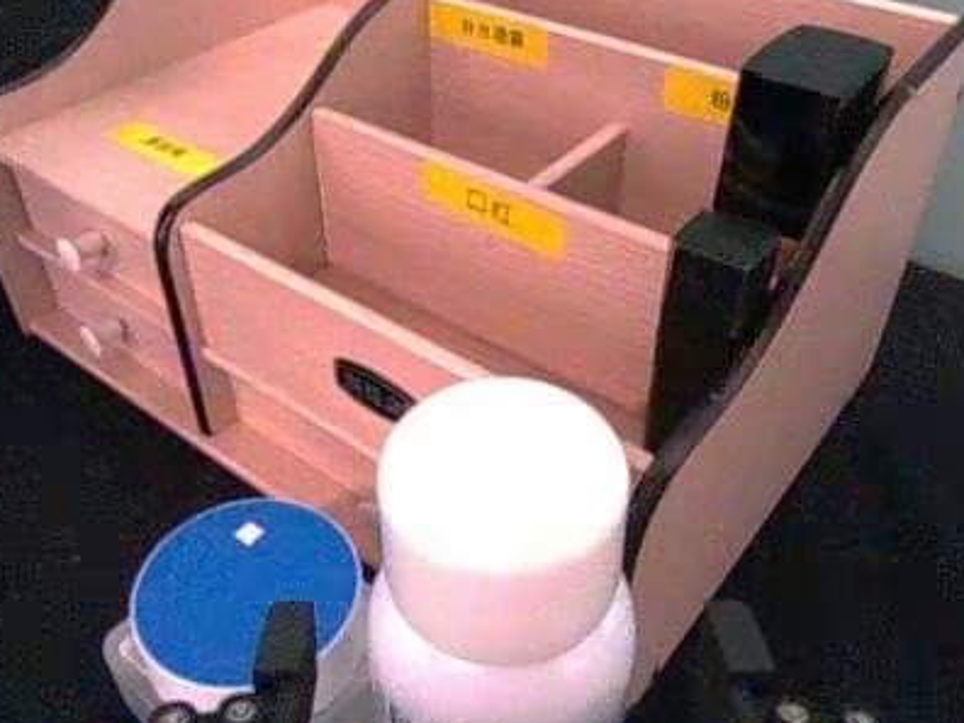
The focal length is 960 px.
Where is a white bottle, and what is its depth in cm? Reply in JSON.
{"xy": [500, 619], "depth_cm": 12.8}
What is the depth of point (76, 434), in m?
0.338
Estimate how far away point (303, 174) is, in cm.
31.4
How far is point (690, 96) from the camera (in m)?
0.284
